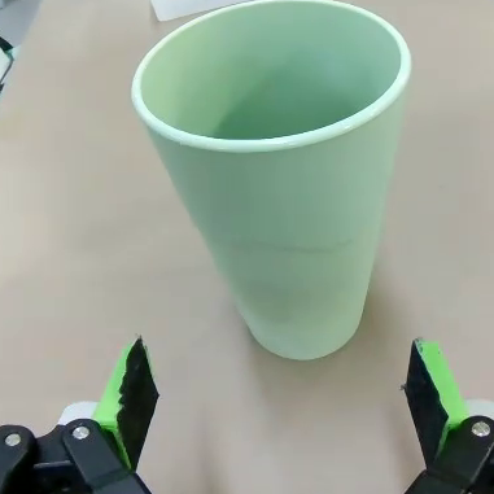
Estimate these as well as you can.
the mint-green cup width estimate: 7.5 cm
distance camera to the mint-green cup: 19.7 cm
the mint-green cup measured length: 12.1 cm
